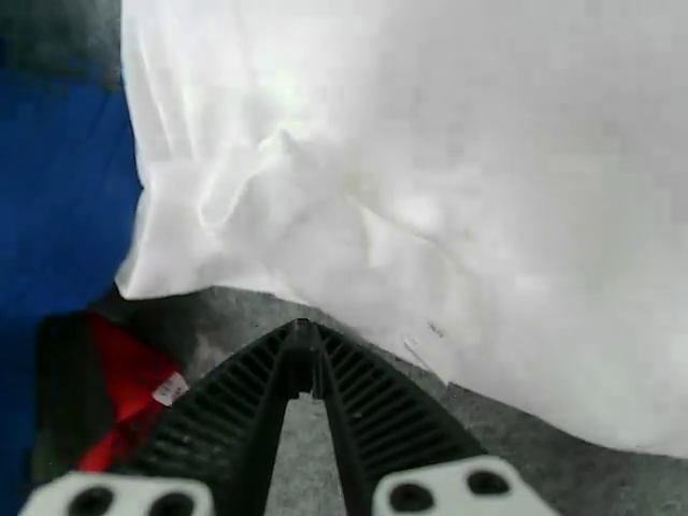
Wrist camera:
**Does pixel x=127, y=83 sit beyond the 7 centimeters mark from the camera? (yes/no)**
yes

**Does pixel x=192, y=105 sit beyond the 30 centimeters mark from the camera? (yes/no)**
no

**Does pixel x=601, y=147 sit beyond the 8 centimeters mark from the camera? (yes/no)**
yes

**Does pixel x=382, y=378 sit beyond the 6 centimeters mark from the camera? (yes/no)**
yes

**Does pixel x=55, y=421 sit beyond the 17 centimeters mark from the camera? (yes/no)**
no

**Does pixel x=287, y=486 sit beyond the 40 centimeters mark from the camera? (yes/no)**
no

